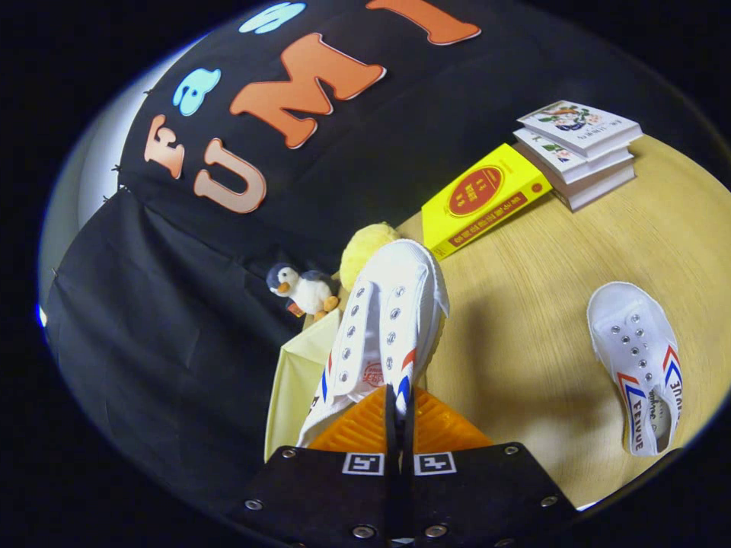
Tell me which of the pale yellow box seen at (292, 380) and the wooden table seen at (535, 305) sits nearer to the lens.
That would be the wooden table.

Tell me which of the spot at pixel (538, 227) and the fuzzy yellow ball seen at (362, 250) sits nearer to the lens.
That would be the spot at pixel (538, 227).

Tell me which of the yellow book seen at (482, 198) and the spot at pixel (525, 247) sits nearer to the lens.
That would be the spot at pixel (525, 247).

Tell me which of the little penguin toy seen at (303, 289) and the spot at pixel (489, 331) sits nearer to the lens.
That would be the spot at pixel (489, 331).

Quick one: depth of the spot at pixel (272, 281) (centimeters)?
About 67.2 centimeters from the camera.

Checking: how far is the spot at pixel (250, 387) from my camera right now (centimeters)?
Its depth is about 88.5 centimeters.

